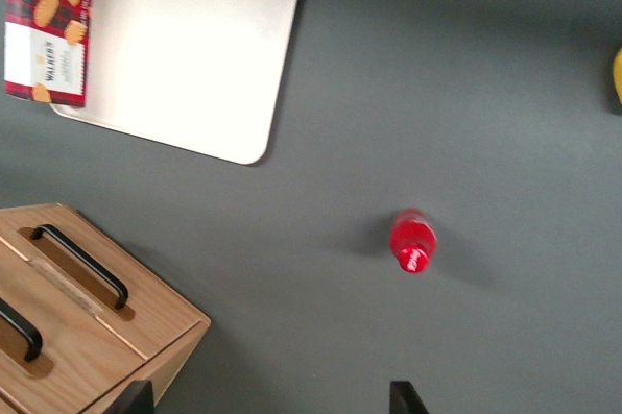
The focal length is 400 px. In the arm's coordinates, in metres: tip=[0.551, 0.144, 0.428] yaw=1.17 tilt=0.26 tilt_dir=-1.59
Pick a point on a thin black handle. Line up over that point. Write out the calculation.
Thin black handle: at (8, 313)
Where the gripper would land: (363, 219)
Error right in the picture ≈ -0.343 m
Error up in the picture ≈ -0.065 m
Picture right, in the arm's axes = (cos(yaw), sin(yaw)) = (cos(1.17), sin(1.17)) = (0.390, 0.921)
Picture up, in the arm's axes = (-sin(yaw), cos(yaw)) = (-0.921, 0.390)
Move = error right * picture right + error up * picture up = -0.343 * (0.390, 0.921) + (-0.065) * (-0.921, 0.390) = (-0.074, -0.341) m
New position = tip + move = (0.551, 0.144) + (-0.074, -0.341) = (0.477, -0.197) m
Length of the move = sqrt((-0.074)^2 + (-0.341)^2) = 0.349 m
Lined up to begin with (within 0.02 m)? 0.349 >= 0.02, so no
